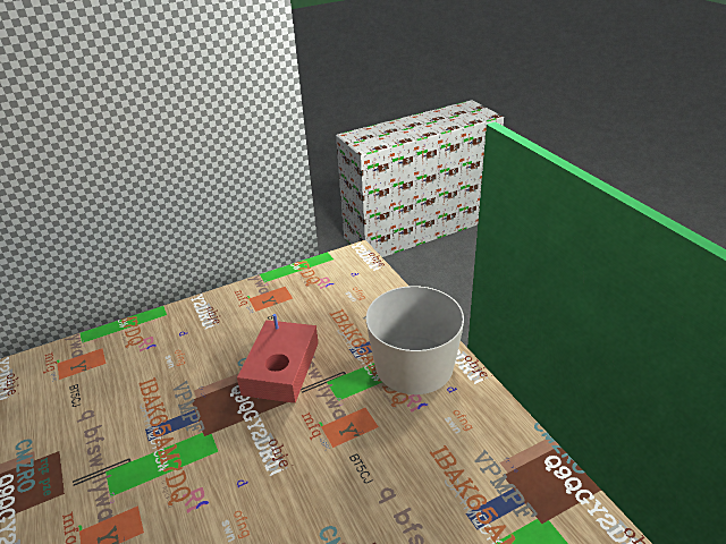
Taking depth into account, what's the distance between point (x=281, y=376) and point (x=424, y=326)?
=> 9 in.
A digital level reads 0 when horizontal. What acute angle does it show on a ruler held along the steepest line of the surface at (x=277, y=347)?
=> 0°.
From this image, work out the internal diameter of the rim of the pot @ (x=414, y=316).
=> 5 in.
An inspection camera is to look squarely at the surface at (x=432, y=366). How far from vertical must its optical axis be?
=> 84°.
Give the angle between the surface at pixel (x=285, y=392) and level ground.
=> 90°.
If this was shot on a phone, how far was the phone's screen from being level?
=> 53°.
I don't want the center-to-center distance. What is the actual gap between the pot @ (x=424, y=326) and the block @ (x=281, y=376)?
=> 3 in.
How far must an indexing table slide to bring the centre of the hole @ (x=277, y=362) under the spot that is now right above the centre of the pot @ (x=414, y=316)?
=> 7 in.
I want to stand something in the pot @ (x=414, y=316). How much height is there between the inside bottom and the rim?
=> 3 in.
